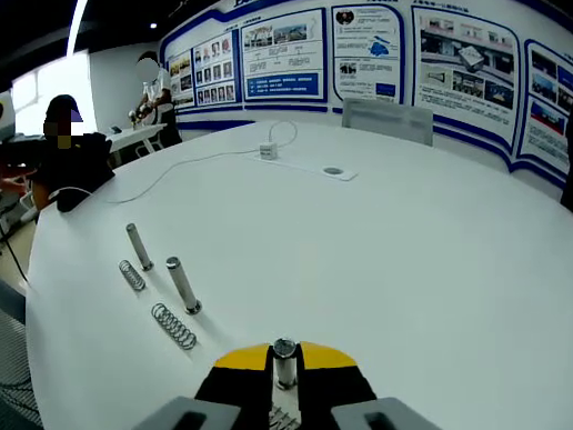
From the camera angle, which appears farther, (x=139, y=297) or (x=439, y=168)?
(x=439, y=168)

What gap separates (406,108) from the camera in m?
0.89

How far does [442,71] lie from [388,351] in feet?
7.04

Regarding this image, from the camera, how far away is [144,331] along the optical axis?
163 millimetres

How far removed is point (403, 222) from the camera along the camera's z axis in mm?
306

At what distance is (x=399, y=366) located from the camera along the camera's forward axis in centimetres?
13.4

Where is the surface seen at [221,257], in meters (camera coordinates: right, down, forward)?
(-0.073, 0.047, 0.254)

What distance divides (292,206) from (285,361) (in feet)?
0.87

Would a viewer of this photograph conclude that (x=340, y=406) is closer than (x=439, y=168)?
Yes

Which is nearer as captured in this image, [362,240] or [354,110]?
[362,240]

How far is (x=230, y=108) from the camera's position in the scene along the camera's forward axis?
3.05 m

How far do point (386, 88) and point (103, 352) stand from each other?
2300 mm

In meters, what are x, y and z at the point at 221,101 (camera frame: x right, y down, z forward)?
(-0.950, -1.693, 3.095)

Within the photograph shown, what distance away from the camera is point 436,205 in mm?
355

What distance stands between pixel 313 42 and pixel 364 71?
627mm

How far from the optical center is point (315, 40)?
187.7 cm

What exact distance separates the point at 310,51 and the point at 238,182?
2.26m

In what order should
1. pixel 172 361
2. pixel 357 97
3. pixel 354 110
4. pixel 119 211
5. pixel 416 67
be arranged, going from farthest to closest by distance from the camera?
pixel 357 97 → pixel 416 67 → pixel 354 110 → pixel 119 211 → pixel 172 361

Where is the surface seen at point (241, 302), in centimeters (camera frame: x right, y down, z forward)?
(-4.1, 7.9, 19.8)

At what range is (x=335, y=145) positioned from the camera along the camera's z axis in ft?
2.29

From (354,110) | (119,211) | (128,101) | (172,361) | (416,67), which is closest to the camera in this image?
(172,361)

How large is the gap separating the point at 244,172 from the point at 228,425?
477 millimetres

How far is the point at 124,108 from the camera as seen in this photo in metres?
3.39
